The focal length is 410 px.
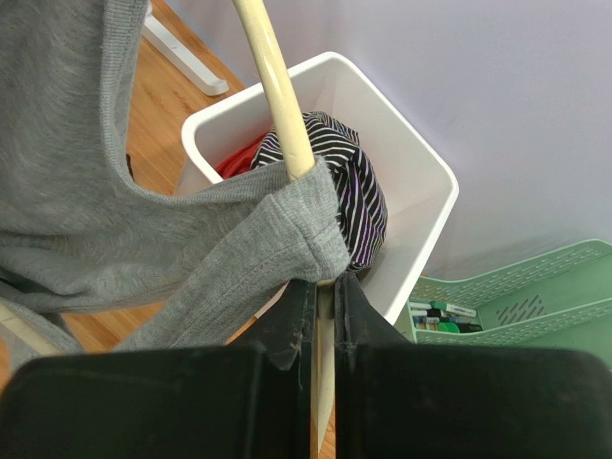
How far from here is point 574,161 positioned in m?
0.53

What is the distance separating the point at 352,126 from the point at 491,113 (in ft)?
0.66

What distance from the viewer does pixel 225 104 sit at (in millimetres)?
419

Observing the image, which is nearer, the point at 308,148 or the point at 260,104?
the point at 308,148

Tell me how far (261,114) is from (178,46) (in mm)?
242

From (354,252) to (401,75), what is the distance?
0.29 m

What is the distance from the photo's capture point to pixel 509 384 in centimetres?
3.1

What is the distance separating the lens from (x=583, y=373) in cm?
3.2

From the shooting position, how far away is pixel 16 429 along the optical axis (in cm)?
3.2

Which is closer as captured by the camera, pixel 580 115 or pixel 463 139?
pixel 580 115

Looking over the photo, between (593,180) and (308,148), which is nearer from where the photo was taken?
(308,148)

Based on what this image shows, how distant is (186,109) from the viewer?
2.029 ft

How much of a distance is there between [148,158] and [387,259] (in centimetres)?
34.0

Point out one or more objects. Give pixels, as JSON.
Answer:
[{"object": "hanger", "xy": [277, 86]}]

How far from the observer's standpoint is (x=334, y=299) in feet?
0.35

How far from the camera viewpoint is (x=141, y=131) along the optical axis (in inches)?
21.97

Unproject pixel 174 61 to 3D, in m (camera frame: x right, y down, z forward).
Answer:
(-0.201, -0.260, 0.643)

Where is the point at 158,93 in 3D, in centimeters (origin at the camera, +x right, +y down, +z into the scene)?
(-21.3, -19.7, 60.6)
